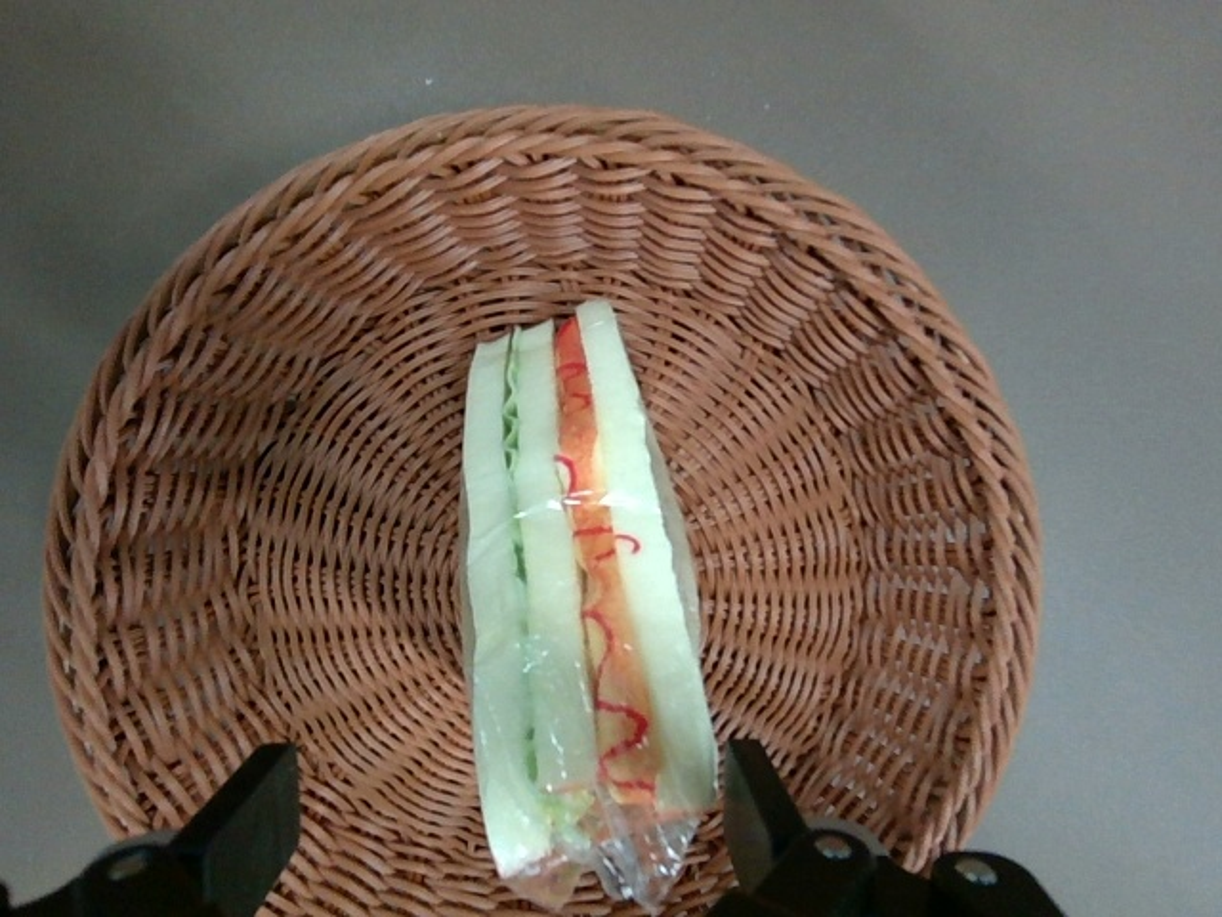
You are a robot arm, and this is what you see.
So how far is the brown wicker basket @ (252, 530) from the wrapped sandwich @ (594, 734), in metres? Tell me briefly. Straight-line distance, the brown wicker basket @ (252, 530) to the wrapped sandwich @ (594, 734): 0.157 metres.
